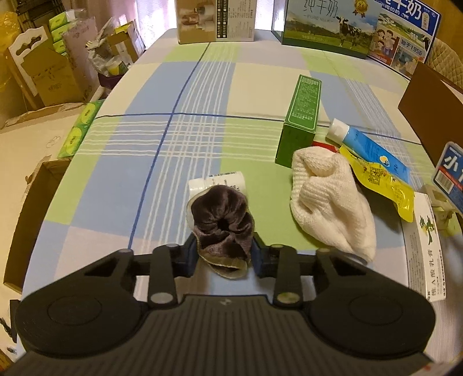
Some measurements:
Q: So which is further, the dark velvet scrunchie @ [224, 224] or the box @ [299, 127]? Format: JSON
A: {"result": "box"}
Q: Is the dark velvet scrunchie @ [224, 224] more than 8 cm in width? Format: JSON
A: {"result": false}
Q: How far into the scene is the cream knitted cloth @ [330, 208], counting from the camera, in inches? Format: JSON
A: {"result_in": 5.8}
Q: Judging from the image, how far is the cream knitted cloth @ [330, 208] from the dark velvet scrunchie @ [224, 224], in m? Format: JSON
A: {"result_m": 0.080}
